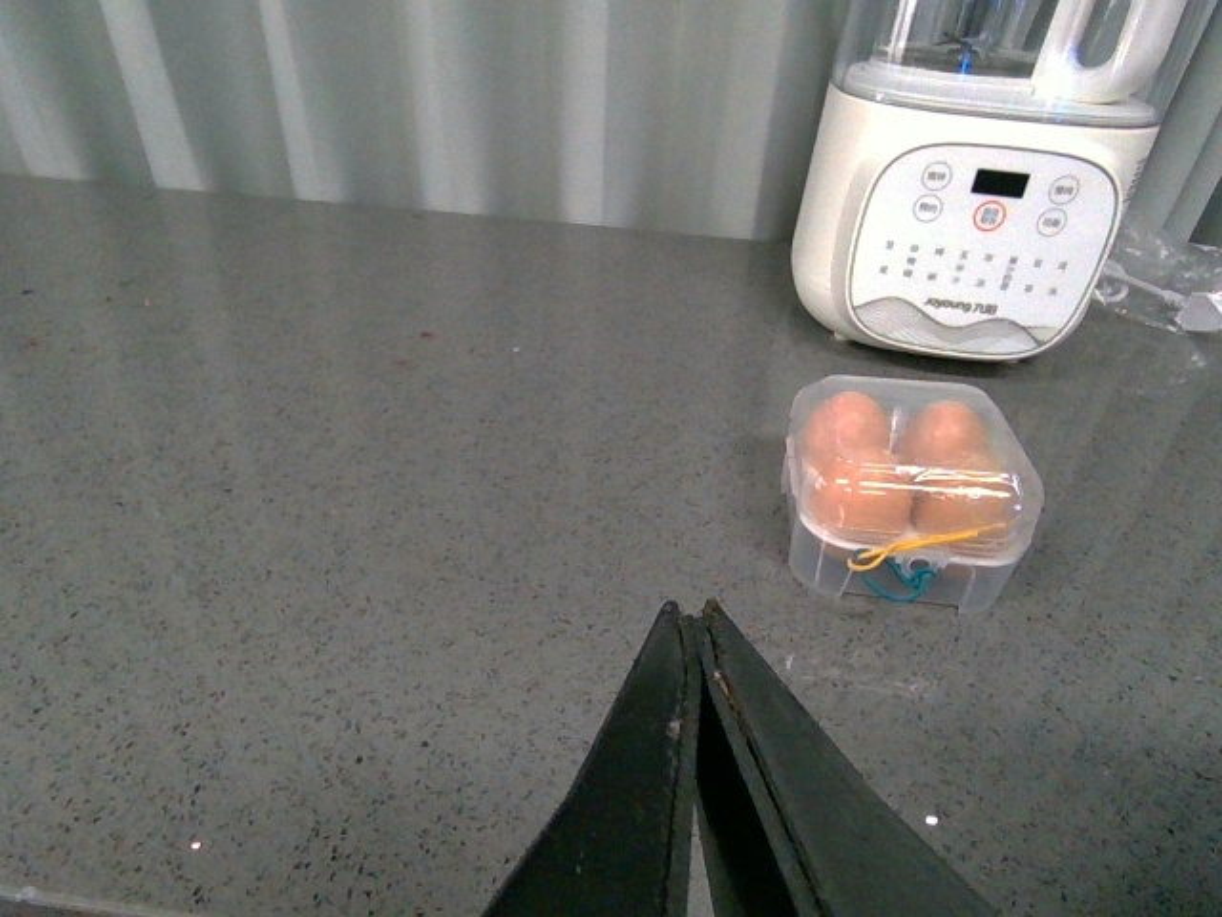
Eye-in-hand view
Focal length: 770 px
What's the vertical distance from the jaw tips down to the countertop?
6 inches

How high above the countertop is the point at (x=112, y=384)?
0 inches

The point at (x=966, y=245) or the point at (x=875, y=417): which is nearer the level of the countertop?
The point at (x=875, y=417)

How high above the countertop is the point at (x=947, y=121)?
6 inches

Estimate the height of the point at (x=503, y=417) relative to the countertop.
0 inches

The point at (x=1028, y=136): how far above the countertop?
6 inches

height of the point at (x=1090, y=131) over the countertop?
6 inches

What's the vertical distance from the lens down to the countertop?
9 inches

